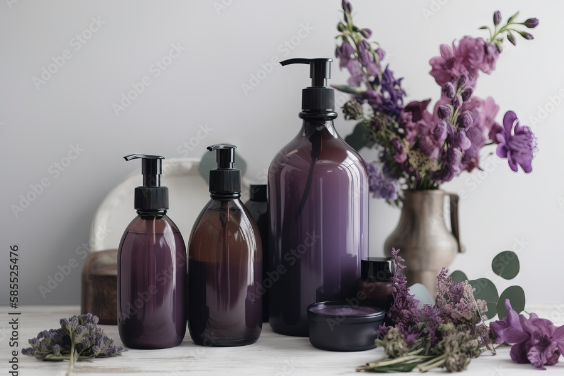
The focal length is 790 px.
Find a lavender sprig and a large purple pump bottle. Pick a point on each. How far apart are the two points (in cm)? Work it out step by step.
Lavender sprig: pixel (431, 328), depth ≈ 70.5 cm
Large purple pump bottle: pixel (314, 211), depth ≈ 77.4 cm
Difference in the image plane ≈ 14.5 cm
Depth difference = 77.4 - 70.5 = 6.9 cm
Distance = √(difference in the image plane² + depth difference²) = √(14.5² + 6.9²) = 16.1 cm
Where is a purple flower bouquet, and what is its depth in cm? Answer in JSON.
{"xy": [423, 127], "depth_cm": 85.7}
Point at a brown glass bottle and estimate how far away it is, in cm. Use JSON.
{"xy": [225, 265], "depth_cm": 72.9}
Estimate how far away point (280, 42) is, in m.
0.965
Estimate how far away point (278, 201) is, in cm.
78.8
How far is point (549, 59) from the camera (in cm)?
97.9
